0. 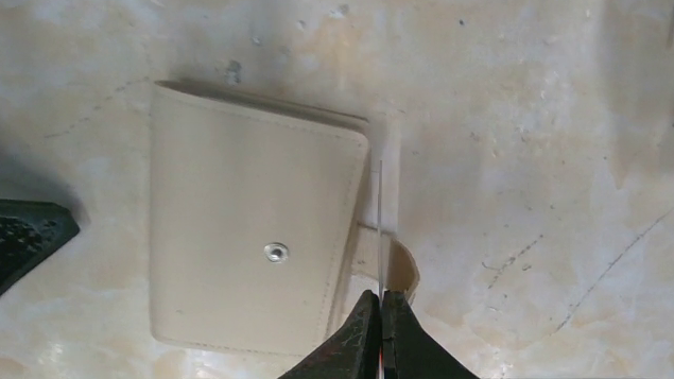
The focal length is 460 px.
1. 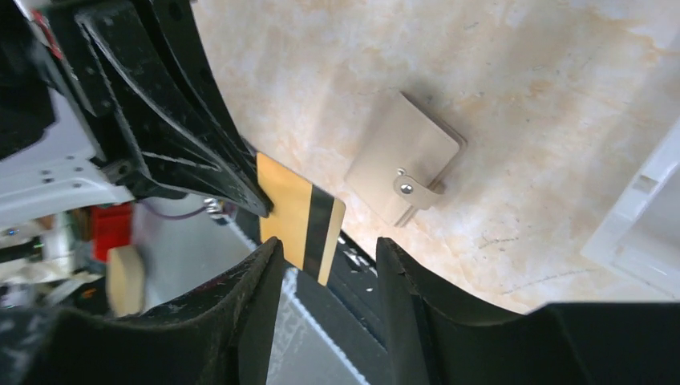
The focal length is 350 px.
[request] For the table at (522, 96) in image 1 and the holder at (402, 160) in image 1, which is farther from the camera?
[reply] The holder
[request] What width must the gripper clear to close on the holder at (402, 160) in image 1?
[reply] 3.6 inches
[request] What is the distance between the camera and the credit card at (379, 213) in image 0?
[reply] 7.3 inches
